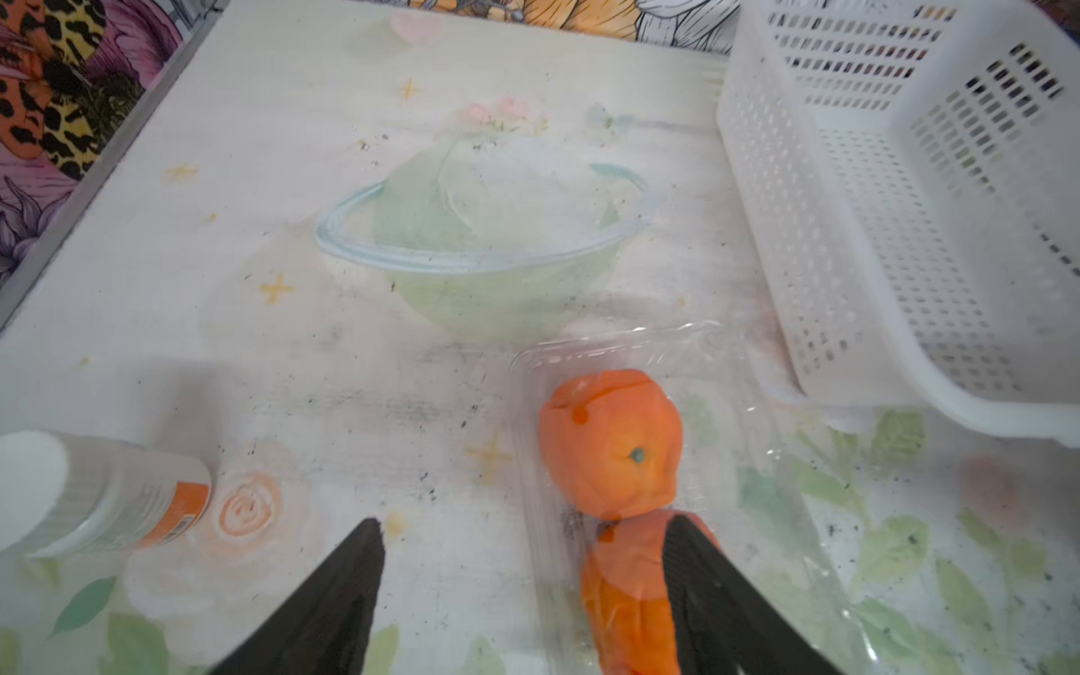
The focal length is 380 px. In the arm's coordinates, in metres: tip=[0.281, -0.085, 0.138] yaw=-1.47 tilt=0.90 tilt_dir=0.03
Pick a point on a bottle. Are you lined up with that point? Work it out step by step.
Bottle: at (91, 493)
Spot straight below the gripper: (506, 525)
Gap right in the image ≈ -0.154 m
Gap up in the image ≈ 0.012 m
Image right, in the arm's axes = (cos(yaw), sin(yaw)) = (cos(-1.47), sin(-1.47)) = (0.101, -0.995)
Image up, in the arm's axes = (-sin(yaw), cos(yaw)) = (0.995, 0.101)
Move = gap right * image right + gap up * image up = -0.154 * (0.101, -0.995) + 0.012 * (0.995, 0.101) = (-0.004, 0.154) m
New position = tip + move = (0.281, -0.085) + (-0.004, 0.154) = (0.277, 0.069) m
Distance to move = sqrt((-0.004)^2 + 0.154^2) = 0.154 m
Lined up (within 0.02 m)? 0.154 >= 0.02, so no
